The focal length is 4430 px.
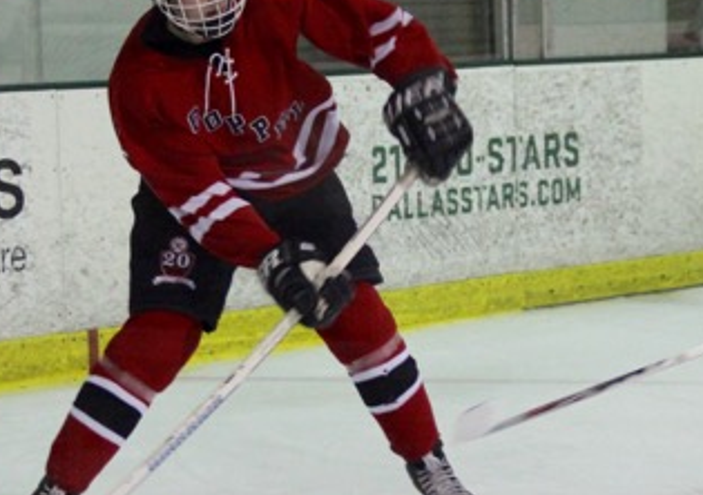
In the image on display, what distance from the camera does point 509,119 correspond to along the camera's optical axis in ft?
45.7

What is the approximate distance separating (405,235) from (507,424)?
6058mm

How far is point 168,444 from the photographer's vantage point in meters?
6.74

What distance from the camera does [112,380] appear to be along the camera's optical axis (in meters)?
6.83

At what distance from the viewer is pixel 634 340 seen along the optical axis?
1230 cm

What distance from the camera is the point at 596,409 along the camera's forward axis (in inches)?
390

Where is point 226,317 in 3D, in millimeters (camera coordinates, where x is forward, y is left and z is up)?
(12174, 344, -193)

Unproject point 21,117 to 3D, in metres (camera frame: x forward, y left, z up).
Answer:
(11.46, 0.85, 0.34)

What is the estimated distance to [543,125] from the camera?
14.1 meters

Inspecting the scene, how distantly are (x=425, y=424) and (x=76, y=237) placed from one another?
4.65 metres

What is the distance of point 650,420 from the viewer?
378 inches

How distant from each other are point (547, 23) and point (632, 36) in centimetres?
107

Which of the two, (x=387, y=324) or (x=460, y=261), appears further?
(x=460, y=261)

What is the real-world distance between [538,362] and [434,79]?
4.79m

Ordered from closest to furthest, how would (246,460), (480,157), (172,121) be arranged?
(172,121)
(246,460)
(480,157)

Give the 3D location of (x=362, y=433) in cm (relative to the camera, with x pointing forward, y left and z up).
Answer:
(951, -2, -40)

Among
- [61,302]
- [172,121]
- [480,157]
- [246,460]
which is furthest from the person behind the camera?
[480,157]

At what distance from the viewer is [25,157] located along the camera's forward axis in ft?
37.7

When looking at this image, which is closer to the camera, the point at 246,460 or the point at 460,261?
the point at 246,460

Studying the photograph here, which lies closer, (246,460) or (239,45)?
(239,45)

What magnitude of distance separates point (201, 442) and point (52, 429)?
600 millimetres

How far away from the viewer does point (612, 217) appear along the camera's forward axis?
47.5 feet

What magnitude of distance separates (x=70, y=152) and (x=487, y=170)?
235cm
